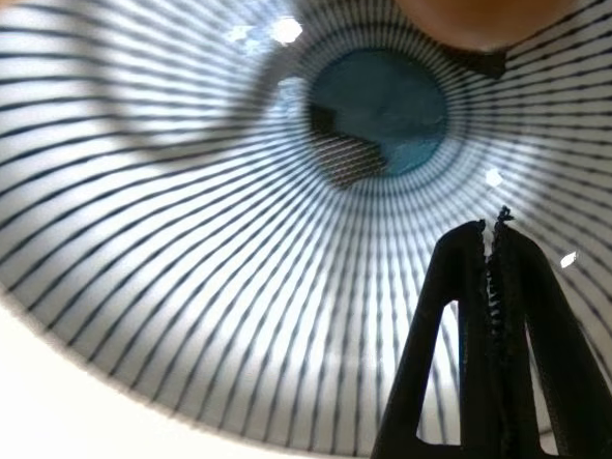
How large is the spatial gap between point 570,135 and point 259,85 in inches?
2.88

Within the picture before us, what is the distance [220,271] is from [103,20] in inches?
2.56

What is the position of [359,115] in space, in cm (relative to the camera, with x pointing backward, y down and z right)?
(-15.9, -2.7, 1.3)

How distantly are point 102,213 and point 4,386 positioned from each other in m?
0.098

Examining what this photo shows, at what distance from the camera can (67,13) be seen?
148mm

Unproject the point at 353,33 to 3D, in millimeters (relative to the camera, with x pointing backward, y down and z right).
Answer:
(-150, -43, 11)

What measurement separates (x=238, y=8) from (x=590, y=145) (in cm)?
8.5

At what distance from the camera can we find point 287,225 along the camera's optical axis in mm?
178

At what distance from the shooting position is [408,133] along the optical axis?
0.160m

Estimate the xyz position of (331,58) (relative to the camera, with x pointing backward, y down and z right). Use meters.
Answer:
(-0.154, -0.038, 0.007)

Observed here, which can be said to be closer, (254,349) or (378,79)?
(378,79)

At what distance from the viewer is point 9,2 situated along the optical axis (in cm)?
14.5

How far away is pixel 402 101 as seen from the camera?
6.14 inches

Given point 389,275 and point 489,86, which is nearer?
point 489,86

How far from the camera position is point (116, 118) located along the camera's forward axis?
0.530 feet

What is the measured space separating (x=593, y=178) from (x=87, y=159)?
0.119 meters

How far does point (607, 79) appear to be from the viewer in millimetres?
143

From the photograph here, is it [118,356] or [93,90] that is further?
[118,356]

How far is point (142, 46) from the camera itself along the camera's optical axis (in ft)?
0.504

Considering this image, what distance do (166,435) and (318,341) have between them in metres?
0.085

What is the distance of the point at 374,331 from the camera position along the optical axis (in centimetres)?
18.4
